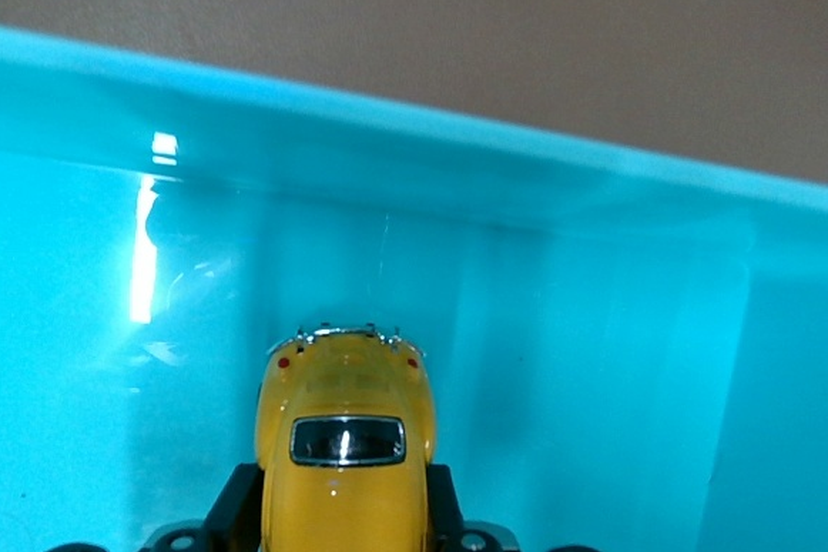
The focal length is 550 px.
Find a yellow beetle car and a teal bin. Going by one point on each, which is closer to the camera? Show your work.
Yellow beetle car: at (345, 430), depth ≈ 13.2 cm
Teal bin: at (136, 218), depth ≈ 16.4 cm
Depths: 13.2 < 16.4
Answer: yellow beetle car
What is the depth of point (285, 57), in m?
0.17
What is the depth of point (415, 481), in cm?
13.1
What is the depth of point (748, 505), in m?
0.21
